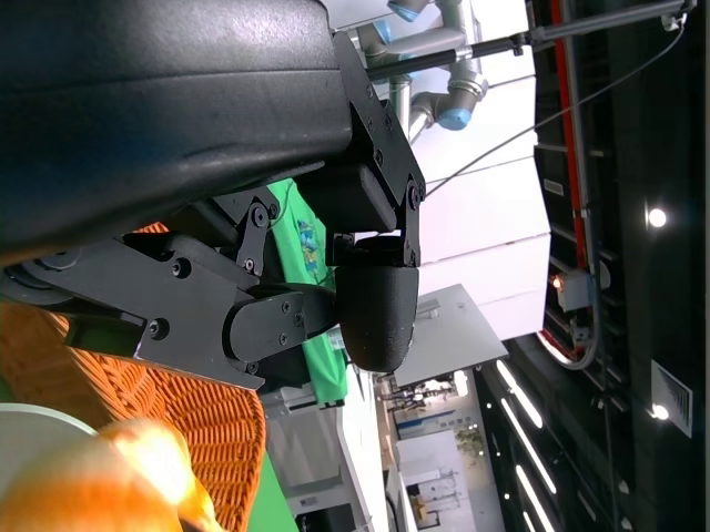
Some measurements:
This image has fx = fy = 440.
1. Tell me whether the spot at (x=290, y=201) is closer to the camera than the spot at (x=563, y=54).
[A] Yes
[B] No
A
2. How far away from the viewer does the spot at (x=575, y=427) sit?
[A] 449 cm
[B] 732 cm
A
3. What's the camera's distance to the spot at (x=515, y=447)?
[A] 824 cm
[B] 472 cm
B
